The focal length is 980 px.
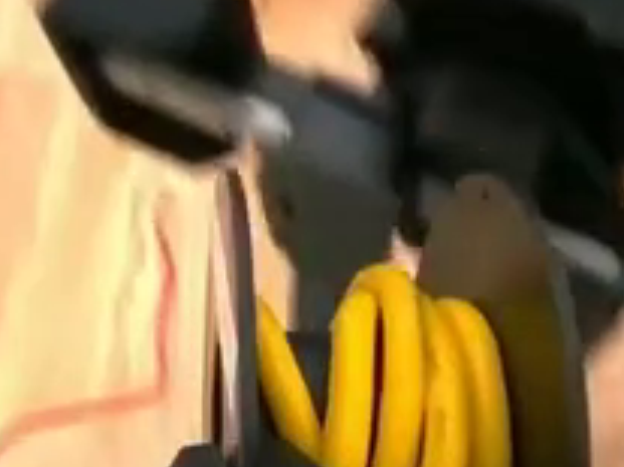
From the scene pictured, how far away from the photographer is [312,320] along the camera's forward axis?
20.4cm

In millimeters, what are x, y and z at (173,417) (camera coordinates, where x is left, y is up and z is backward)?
(47, -62, -321)

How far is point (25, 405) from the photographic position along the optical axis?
0.328m

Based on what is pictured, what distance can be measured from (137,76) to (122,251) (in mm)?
175

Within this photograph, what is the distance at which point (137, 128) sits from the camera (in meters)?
0.238

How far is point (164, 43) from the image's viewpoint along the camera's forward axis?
0.194 meters

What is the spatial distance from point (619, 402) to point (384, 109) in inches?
6.41

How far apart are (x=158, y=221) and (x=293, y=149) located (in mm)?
199

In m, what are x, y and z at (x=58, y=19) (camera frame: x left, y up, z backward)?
(0.052, 0.044, -0.199)

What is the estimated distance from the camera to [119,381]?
332 mm

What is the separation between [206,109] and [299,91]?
23 millimetres

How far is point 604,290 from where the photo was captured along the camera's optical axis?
7.25 inches

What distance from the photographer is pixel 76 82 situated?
221 millimetres

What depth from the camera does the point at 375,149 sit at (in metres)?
0.194

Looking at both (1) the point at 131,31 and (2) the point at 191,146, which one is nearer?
(1) the point at 131,31

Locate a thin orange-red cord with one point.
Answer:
(55, 411)
